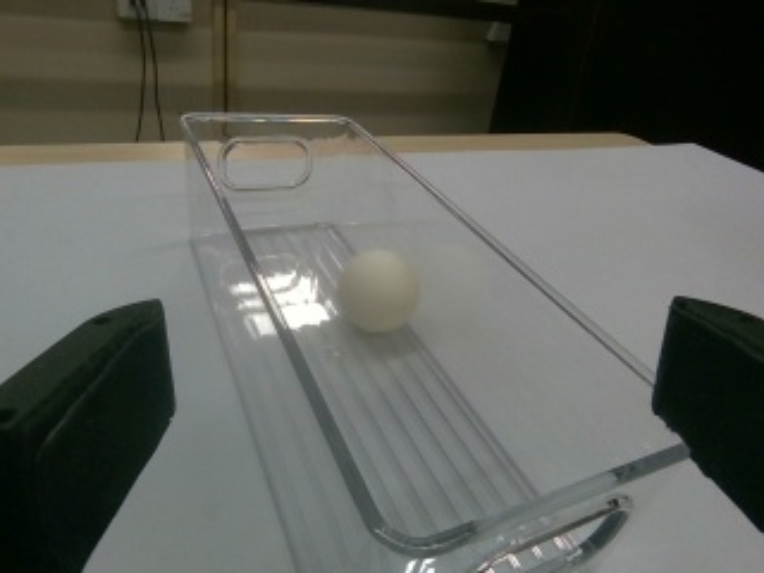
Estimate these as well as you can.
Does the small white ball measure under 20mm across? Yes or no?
no

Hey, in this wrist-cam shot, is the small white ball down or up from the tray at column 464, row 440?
up

